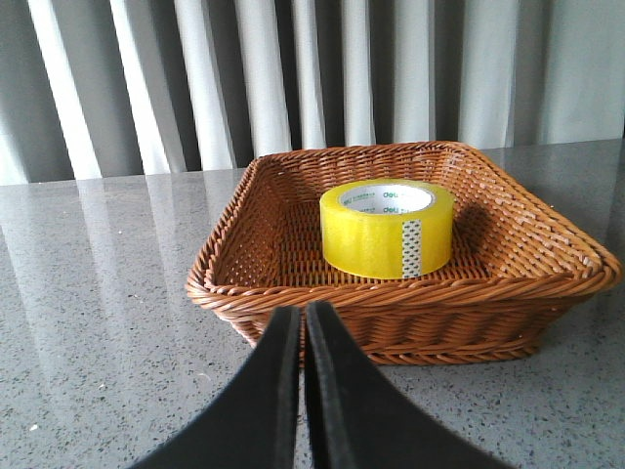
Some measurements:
### How much farther than the spot at pixel column 461, row 324 is the spot at pixel column 7, row 179 from the camera? Round it.
Around 51 cm

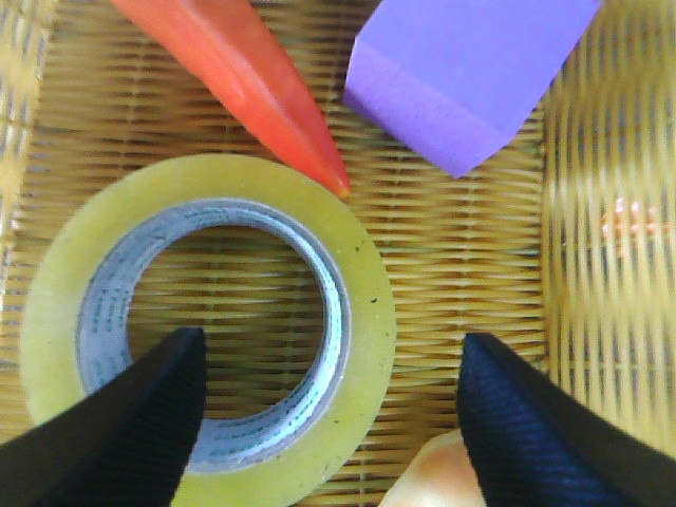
### How much farther than the spot at pixel column 538, row 382 is the spot at pixel column 631, row 373 from the camera? Round it.
Around 11 cm

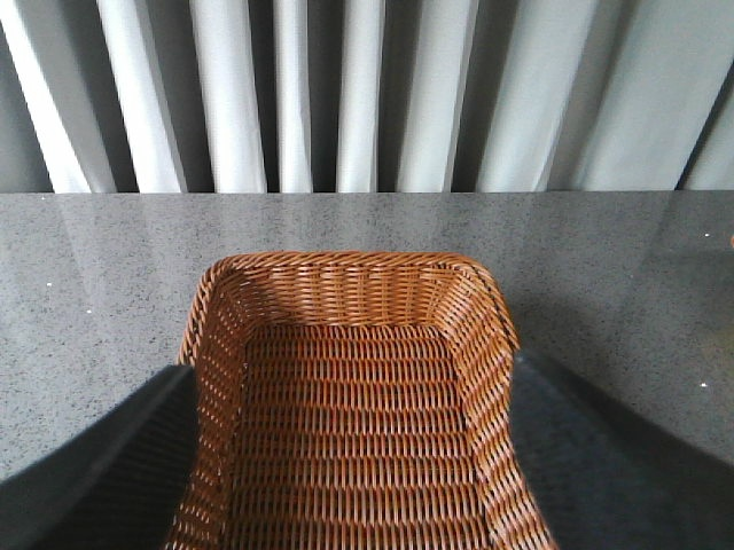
### How much farther than the spot at pixel column 79, row 476 is the spot at pixel column 25, row 143 from the camera? Round it.
Around 58 cm

